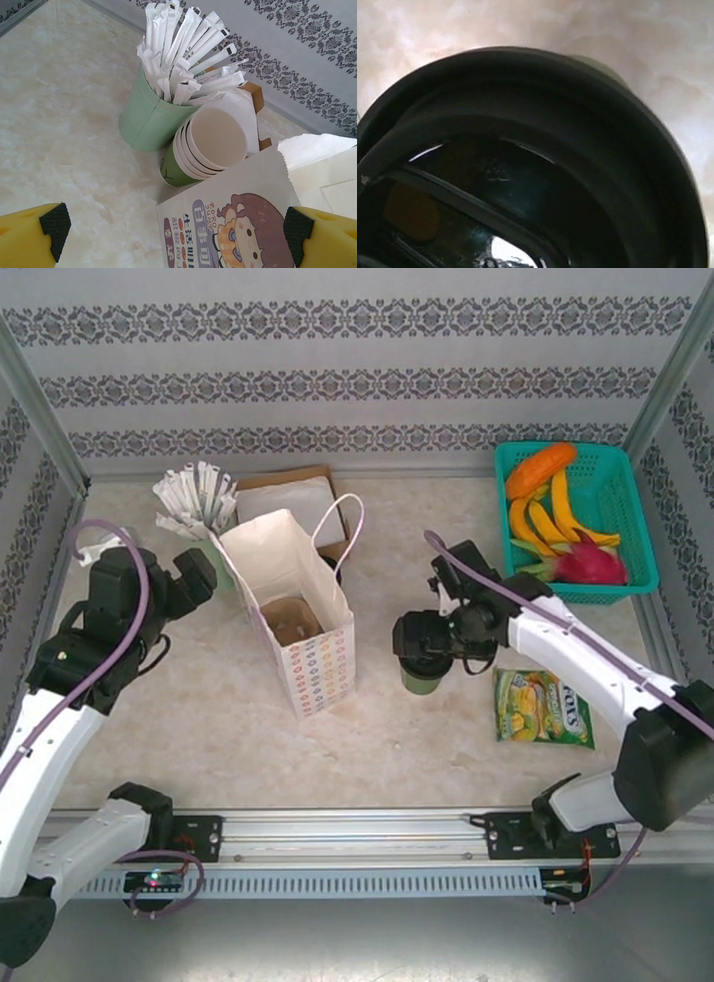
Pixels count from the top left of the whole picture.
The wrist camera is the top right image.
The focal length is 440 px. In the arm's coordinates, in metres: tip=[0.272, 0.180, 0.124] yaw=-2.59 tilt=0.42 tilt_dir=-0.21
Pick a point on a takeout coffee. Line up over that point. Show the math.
Takeout coffee: pixel (518, 201)
Going straight down, the gripper lands at: (512, 244)
Error right in the picture ≈ 0.000 m
Error up in the picture ≈ 0.009 m
Picture right, in the arm's axes = (cos(yaw), sin(yaw)) = (cos(-2.59), sin(-2.59)) = (-0.852, -0.524)
Picture up, in the arm's axes = (-sin(yaw), cos(yaw)) = (0.524, -0.852)
Move = error right × picture right + error up × picture up = 0.000 × (-0.852, -0.524) + 0.009 × (0.524, -0.852) = (0.005, -0.008) m
New position = tip + move = (0.272, 0.180) + (0.005, -0.008) = (0.277, 0.172) m
Distance to move = √(0.005² + (-0.008)²) = 0.009 m
Already lined up (within 0.02 m)? 0.009 < 0.02, so yes
